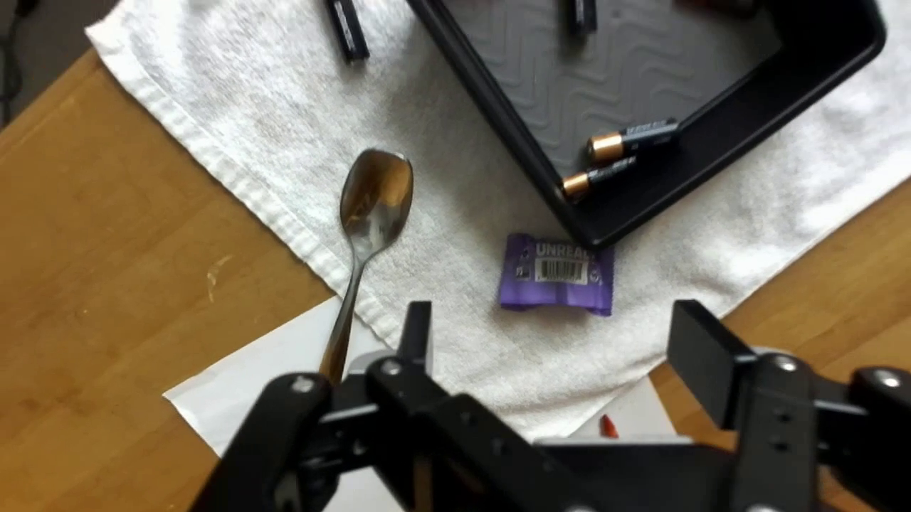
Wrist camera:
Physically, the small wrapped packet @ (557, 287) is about 69 millimetres in length.
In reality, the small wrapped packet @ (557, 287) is 40 millimetres wide.
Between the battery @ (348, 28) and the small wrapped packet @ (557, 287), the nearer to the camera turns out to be the battery.
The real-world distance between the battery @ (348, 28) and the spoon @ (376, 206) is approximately 92 millimetres.
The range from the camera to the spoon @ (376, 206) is 290 millimetres.
